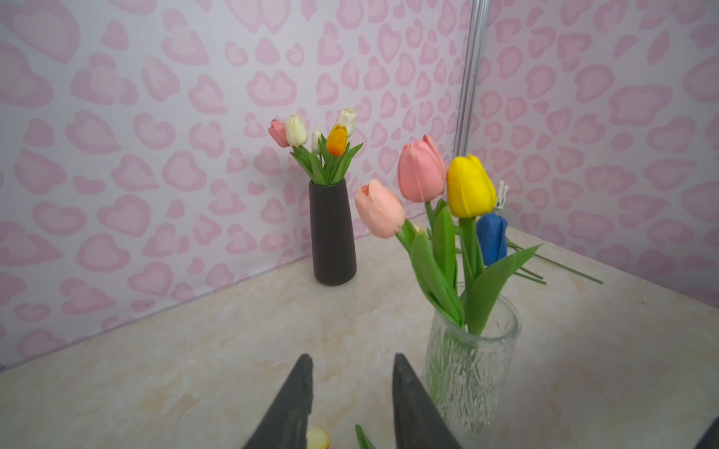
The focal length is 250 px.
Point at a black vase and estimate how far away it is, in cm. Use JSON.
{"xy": [330, 217], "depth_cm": 48.2}
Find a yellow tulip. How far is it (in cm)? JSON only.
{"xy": [470, 188], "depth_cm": 18.8}
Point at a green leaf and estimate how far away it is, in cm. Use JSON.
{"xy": [488, 286], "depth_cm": 20.8}
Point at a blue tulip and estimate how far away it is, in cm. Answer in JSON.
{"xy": [490, 225], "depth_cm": 20.9}
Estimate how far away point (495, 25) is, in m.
0.690
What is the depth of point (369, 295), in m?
0.519
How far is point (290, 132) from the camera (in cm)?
39.7
